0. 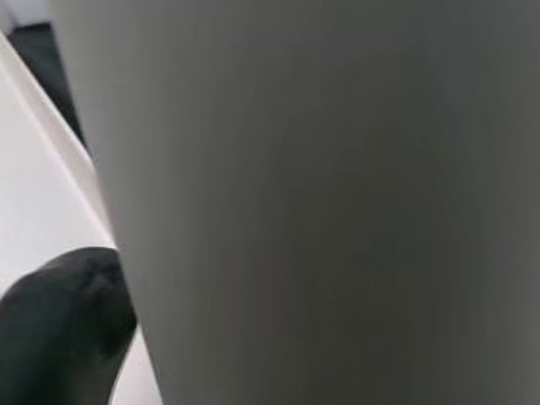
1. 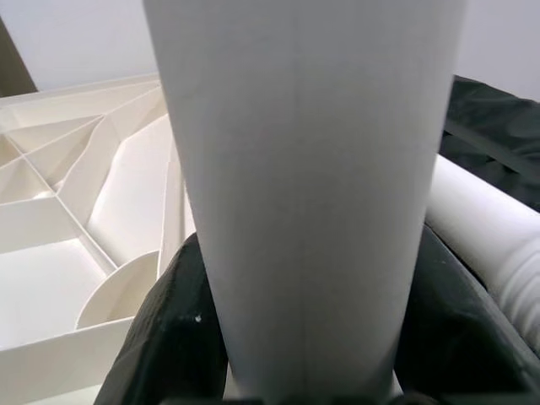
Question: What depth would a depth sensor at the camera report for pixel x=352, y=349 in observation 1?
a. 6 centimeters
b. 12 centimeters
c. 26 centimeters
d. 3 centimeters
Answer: a

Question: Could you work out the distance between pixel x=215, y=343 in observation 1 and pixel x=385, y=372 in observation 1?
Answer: 3 centimeters

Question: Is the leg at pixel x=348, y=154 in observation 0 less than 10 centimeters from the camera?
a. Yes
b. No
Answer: a

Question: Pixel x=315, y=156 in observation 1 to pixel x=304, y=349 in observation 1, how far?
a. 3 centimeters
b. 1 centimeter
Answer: a

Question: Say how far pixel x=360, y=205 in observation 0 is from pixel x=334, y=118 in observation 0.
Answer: 1 centimeter

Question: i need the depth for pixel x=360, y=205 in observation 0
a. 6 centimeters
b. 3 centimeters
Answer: a

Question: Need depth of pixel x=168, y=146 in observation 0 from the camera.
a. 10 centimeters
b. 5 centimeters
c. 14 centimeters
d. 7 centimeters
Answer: d

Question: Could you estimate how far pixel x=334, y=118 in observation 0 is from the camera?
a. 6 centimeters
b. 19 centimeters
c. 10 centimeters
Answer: a

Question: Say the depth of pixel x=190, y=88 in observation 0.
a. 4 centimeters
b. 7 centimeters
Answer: b

